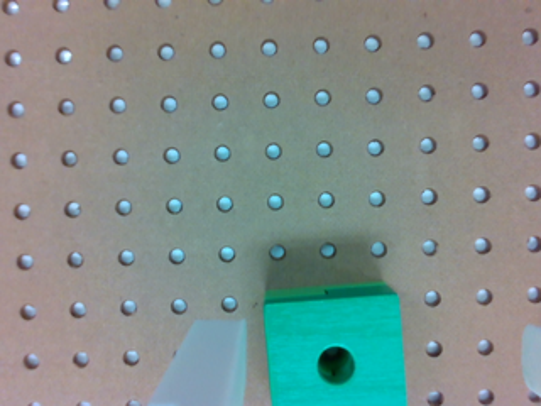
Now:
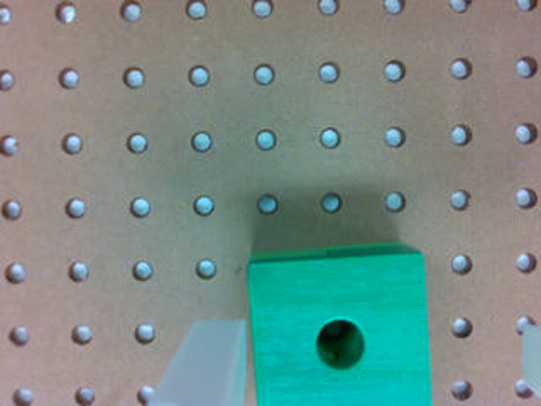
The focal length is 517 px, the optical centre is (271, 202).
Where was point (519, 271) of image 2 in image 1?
[479, 303]
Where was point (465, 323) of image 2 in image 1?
[437, 345]
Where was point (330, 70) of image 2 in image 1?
[325, 146]
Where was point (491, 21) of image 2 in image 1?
[451, 107]
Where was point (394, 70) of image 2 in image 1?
[375, 146]
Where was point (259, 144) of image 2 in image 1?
[270, 205]
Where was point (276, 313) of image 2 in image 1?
[286, 342]
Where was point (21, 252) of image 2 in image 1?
[82, 293]
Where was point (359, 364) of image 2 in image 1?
[350, 380]
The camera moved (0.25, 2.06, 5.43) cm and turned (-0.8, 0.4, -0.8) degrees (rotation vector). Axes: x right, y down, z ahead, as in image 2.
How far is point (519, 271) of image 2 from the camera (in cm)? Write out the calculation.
In image 1: (479, 303)
Lens distortion: small
With the camera's turn undone = (479, 303) rotated by (0.8, -0.4, 0.8) degrees = (473, 298)
Shift in x = 473 − 519 = -46 px
Pixels from centre = 473 − 271 = 202 px
Depth = (focal length × move right − pixels from centre × move ahead) ÷ shift = (517 × 0.25 − 202 × 5.43) ÷ (-46) = (129.25 − 1096.86) ÷ (-46) = -967.61 ÷ (-46) = 21.0 cm
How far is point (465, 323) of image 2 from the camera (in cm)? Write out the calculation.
In image 1: (437, 345)
Lens distortion: small
With the camera's turn undone = (437, 345) rotated by (0.8, -0.4, 0.8) degrees = (430, 339)
Shift in x = 430 − 465 = -35 px
Pixels from centre = 430 − 271 = 159 px
Depth = (focal length × move right − pixels from centre × move ahead) ÷ shift = (517 × 0.25 − 159 × 5.43) ÷ (-35) = (129.25 − 863.37) ÷ (-35) = -734.12 ÷ (-35) = 21.0 cm
